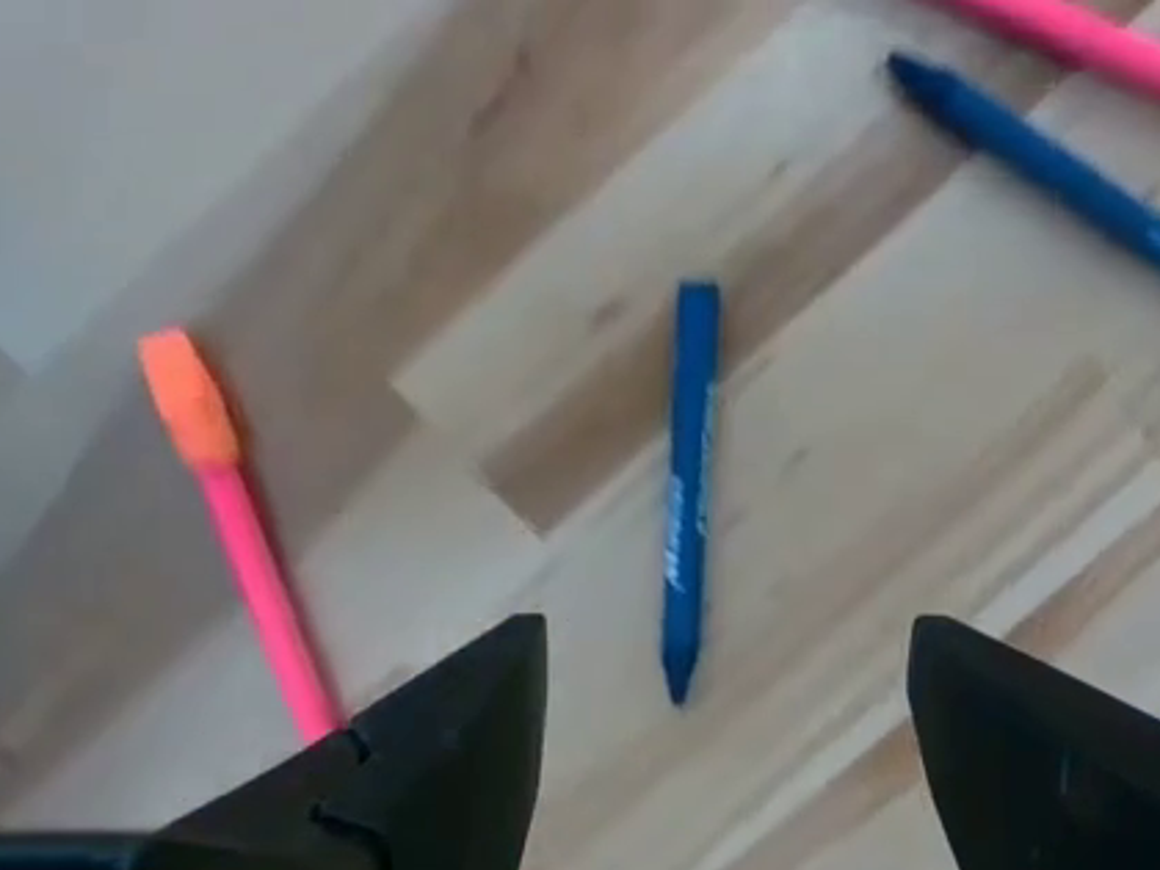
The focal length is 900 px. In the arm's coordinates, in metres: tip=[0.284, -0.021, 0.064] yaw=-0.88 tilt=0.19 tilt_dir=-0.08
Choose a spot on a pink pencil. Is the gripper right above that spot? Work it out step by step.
Pink pencil: pixel (249, 548)
Spot straight below the gripper: (666, 523)
Gap right in the picture ≈ -0.080 m
Gap up in the picture ≈ -0.001 m
Picture right, in the arm's axes = (cos(yaw), sin(yaw)) = (cos(-0.88), sin(-0.88)) = (0.637, -0.771)
Picture up, in the arm's axes = (-sin(yaw), cos(yaw)) = (0.771, 0.637)
Move = gap right × picture right + gap up × picture up = -0.080 × (0.637, -0.771) + (-0.001) × (0.771, 0.637) = (-0.052, 0.061) m
Target = tip + move = (0.284, -0.021) + (-0.052, 0.061) = (0.232, 0.040) m
Length of the move = √((-0.052)² + 0.061²) = 0.080 m
Lined up (within 0.02 m)? 0.080 ≥ 0.02, so no
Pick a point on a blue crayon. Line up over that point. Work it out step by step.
Blue crayon: pixel (680, 484)
Spot straight below the gripper: (666, 523)
Gap right in the picture ≈ 0.003 m
Gap up in the picture ≈ 0.008 m
Picture right, in the arm's axes = (cos(yaw), sin(yaw)) = (cos(-0.88), sin(-0.88)) = (0.637, -0.771)
Picture up, in the arm's axes = (-sin(yaw), cos(yaw)) = (0.771, 0.637)
Move = gap right × picture right + gap up × picture up = 0.003 × (0.637, -0.771) + 0.008 × (0.771, 0.637) = (0.008, 0.003) m
Target = tip + move = (0.284, -0.021) + (0.008, 0.003) = (0.292, -0.018) m
Length of the move = √(0.008² + 0.003²) = 0.009 m
Lined up already (within 0.02 m)? 0.009 < 0.02, so yes
